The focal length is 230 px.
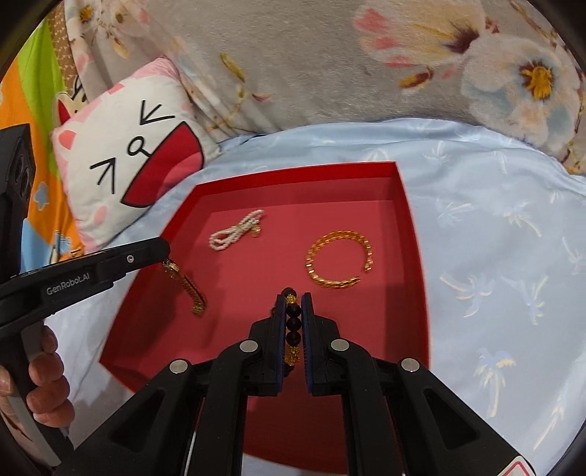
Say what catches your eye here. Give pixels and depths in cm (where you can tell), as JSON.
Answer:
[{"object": "pearl bracelet", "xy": [236, 229]}, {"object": "cartoon-face pillow", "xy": [132, 157], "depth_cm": 30.4}, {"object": "blue bedspread", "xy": [494, 256]}, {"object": "grey floral blanket", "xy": [330, 62], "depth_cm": 24.2}, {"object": "tray", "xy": [244, 287], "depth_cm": 20.4}, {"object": "dark bead bracelet", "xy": [293, 324]}]

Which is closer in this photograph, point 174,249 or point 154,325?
point 154,325

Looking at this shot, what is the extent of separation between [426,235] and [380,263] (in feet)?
0.185

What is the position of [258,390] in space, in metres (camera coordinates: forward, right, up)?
(0.061, -0.011, -0.046)

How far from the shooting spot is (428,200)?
0.207 meters

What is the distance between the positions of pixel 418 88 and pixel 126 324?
445 mm

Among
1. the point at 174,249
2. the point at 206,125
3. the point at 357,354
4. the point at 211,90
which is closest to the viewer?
the point at 357,354

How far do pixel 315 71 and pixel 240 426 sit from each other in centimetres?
37.9

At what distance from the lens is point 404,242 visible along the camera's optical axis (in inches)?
6.63

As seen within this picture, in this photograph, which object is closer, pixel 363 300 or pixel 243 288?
pixel 363 300

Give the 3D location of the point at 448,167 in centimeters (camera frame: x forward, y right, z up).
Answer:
(20.5, 17.7, 9.1)

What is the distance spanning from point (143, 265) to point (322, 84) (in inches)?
13.14

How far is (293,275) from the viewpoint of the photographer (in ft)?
0.655

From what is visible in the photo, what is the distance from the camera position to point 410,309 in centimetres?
14.1

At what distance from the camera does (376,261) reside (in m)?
0.186

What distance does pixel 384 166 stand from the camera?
0.657 feet

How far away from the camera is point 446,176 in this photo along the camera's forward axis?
8.02 inches

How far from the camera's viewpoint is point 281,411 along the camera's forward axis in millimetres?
126
